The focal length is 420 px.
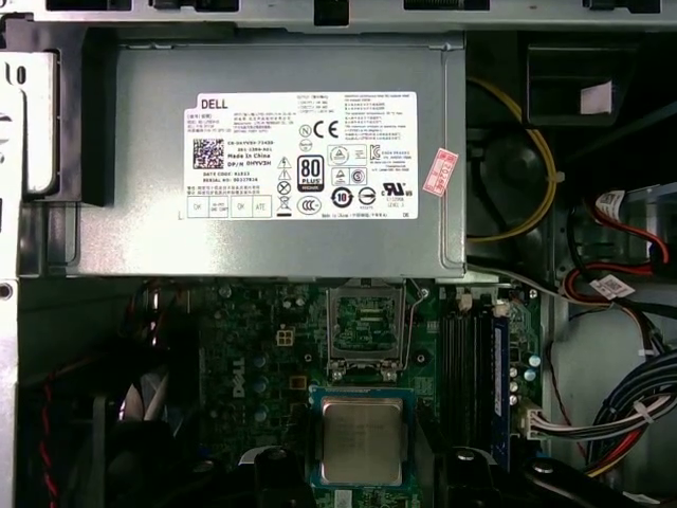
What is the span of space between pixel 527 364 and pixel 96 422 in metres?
0.247

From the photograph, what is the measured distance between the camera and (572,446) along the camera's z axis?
0.289 metres

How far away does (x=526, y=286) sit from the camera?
27.3cm

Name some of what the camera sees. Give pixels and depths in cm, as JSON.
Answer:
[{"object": "grey metal power supply box", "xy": [286, 233], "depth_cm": 13.8}, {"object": "large white printed label", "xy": [306, 155], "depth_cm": 13.9}, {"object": "small red-and-white sticker", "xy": [439, 173], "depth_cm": 13.8}]

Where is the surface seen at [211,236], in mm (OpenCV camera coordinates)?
(-42, -8, 138)

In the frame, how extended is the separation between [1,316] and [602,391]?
339mm

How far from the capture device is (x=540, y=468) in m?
0.103

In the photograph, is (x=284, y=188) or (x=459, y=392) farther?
(x=459, y=392)

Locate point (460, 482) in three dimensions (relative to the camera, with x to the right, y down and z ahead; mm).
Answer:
(29, 53, 98)

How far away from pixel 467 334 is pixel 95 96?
0.778 feet

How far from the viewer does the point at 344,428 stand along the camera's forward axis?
0.498 feet

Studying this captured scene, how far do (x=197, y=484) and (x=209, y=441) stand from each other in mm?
205

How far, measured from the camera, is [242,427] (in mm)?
279

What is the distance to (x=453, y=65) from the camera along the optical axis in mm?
139

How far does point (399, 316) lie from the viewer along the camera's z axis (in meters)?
0.277

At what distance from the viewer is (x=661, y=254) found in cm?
20.5

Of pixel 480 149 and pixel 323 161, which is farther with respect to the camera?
pixel 480 149

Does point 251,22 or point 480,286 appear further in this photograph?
point 480,286
